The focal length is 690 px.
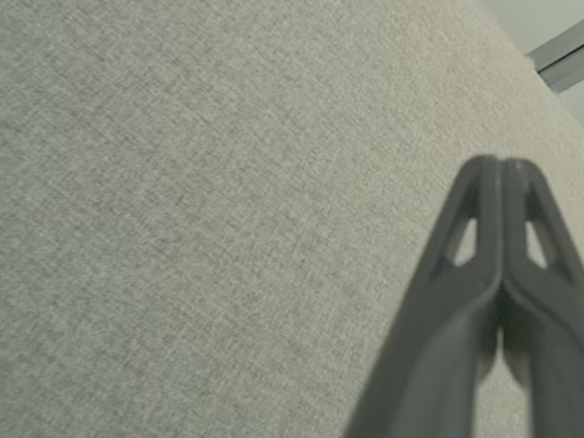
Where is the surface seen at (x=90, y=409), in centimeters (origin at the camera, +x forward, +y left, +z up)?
(18.5, 4.6, -4.5)

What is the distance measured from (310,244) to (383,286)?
34mm

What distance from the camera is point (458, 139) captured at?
331 millimetres

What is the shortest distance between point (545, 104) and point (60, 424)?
0.367 metres

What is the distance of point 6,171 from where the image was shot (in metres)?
0.191

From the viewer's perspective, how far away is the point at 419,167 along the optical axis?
0.299 metres

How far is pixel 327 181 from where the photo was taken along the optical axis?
0.848ft

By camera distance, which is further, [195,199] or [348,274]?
[348,274]

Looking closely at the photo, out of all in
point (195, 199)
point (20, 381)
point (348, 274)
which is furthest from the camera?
point (348, 274)

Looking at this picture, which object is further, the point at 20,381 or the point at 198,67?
the point at 198,67

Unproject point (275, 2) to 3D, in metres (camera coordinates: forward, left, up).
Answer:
(0.280, 0.007, 0.088)

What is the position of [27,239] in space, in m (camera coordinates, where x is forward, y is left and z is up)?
(0.189, 0.062, -0.004)

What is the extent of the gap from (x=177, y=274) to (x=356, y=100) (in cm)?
11.8

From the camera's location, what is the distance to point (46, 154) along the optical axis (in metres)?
0.199

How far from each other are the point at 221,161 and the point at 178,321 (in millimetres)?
54

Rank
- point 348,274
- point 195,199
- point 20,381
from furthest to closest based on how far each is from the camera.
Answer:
point 348,274 > point 195,199 > point 20,381

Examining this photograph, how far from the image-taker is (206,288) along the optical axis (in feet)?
0.697

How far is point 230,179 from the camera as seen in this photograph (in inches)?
9.12

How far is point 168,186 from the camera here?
0.712ft

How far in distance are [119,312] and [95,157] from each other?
1.72 inches

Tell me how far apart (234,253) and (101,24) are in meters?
0.081

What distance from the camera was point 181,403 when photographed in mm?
198
